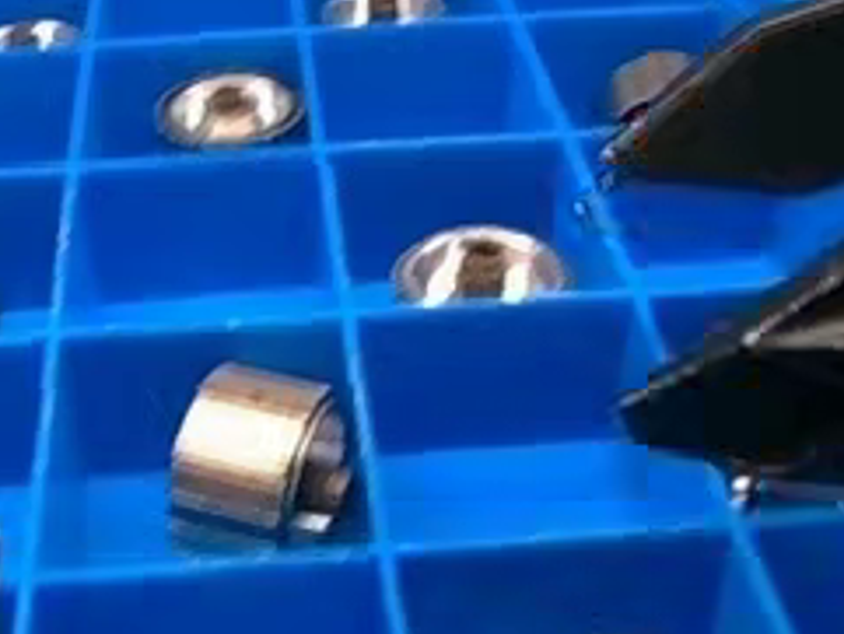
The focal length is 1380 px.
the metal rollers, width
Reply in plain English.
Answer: The width across the metal rollers works out to 3.0 cm.
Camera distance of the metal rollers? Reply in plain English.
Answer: The metal rollers sits 21.9 cm from the camera.
